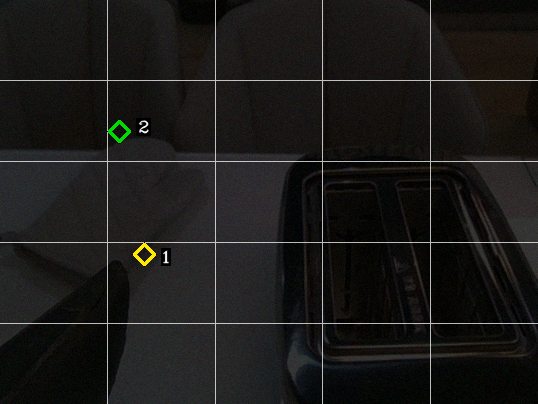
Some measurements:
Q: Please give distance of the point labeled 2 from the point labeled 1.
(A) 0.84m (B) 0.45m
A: B
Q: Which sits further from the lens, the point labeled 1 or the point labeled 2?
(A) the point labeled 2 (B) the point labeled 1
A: A
